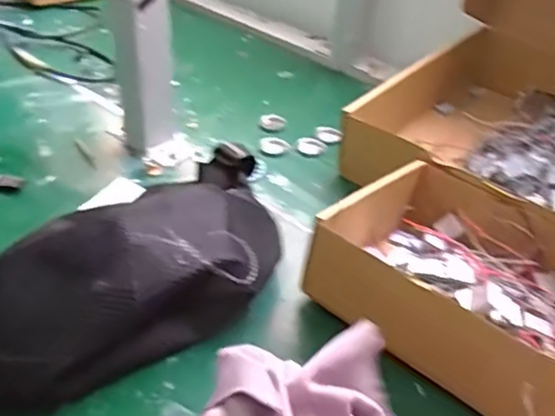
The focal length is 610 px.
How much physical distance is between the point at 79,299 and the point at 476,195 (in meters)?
0.34

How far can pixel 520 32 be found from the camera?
72.6 cm

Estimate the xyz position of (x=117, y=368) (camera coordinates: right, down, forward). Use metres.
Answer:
(-0.108, 0.109, 0.414)

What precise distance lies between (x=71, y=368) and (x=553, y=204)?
0.45 meters

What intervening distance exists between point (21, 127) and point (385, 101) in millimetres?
415

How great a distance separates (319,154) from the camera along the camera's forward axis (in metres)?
0.70

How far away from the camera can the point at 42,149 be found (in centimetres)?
66.4

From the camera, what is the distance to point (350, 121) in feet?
2.04

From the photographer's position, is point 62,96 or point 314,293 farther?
point 62,96

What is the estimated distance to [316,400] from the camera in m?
0.32

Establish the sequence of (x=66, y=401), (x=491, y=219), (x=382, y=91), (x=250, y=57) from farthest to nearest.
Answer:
(x=250, y=57) → (x=382, y=91) → (x=491, y=219) → (x=66, y=401)

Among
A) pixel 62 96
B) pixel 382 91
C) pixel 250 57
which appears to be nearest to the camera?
pixel 382 91

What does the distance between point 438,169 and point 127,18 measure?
12.61 inches

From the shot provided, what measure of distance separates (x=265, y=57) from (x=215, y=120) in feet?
0.61

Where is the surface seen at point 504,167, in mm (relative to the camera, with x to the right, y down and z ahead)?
(232, -41, 617)

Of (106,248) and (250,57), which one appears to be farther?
(250,57)

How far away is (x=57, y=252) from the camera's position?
398 mm

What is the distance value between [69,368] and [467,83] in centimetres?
59.7

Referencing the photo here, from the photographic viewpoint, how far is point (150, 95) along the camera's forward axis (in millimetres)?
624

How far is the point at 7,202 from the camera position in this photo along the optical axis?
600 mm

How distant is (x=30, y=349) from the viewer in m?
0.39

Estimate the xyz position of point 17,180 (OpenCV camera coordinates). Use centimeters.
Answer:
(-25.0, -2.7, 59.1)

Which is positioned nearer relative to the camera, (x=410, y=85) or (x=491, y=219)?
(x=491, y=219)
